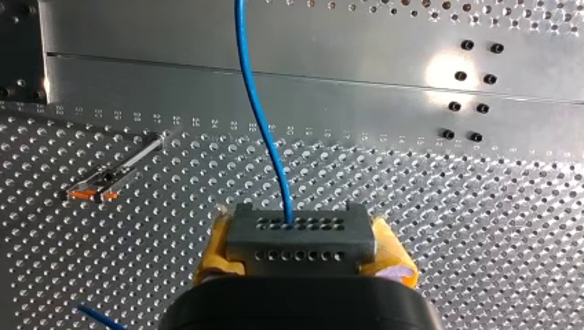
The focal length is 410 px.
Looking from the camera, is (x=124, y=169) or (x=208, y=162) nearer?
(x=124, y=169)

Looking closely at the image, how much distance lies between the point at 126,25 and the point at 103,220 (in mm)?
215

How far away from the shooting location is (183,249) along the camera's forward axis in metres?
0.48

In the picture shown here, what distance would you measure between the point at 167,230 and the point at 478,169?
0.35m

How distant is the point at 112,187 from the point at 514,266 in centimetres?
44.6

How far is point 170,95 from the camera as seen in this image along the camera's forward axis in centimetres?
42.7

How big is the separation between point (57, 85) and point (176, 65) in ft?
0.41

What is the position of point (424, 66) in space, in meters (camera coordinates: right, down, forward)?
(0.132, -0.111, 0.419)

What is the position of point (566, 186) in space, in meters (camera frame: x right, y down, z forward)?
(0.302, 0.011, 0.461)

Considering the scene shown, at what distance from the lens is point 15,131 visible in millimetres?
438

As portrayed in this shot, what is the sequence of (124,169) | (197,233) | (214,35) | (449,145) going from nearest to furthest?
1. (124,169)
2. (214,35)
3. (449,145)
4. (197,233)

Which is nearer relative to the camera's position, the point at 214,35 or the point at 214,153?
the point at 214,35

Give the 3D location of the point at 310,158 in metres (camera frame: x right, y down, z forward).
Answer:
(0.018, -0.019, 0.448)

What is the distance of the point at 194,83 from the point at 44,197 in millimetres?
214

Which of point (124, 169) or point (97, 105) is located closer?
point (124, 169)

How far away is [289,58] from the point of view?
0.42 metres

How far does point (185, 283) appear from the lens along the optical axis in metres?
0.50

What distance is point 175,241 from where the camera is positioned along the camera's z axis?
1.570ft

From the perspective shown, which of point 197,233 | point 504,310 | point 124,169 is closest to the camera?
point 124,169

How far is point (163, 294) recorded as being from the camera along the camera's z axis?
1.642 ft

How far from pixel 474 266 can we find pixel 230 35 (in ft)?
1.24

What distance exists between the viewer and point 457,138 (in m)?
0.44

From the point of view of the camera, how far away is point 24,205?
46.3 cm
